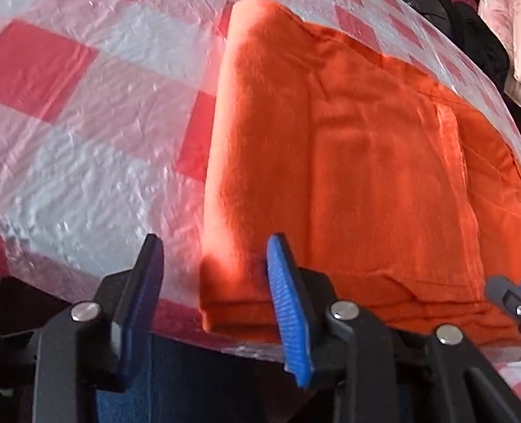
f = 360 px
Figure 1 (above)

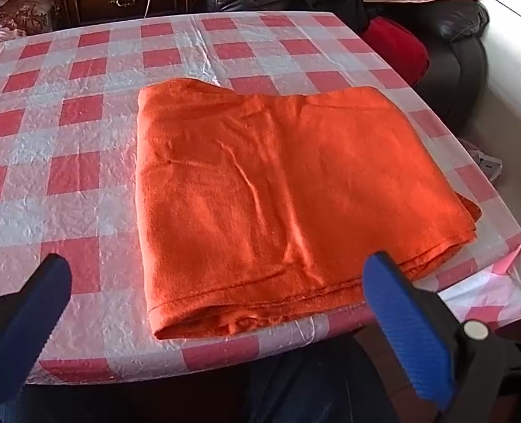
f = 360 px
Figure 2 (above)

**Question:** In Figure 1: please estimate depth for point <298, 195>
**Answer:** 0.164 m.

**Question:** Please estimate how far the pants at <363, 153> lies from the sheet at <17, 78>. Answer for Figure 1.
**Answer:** 0.191 m.

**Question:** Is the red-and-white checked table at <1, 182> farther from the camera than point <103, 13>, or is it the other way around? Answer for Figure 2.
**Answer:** Point <103, 13>.

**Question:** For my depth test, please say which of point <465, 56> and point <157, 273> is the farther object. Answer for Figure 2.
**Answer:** Point <465, 56>.

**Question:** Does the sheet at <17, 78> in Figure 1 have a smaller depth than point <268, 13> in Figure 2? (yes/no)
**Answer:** Yes.

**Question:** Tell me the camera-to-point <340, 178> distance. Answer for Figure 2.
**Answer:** 0.329 m.

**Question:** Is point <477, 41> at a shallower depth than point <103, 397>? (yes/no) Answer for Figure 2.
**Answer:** No.

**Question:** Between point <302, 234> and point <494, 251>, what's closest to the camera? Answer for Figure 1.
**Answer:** Point <302, 234>.

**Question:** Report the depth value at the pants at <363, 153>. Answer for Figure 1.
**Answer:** 0.205 m.

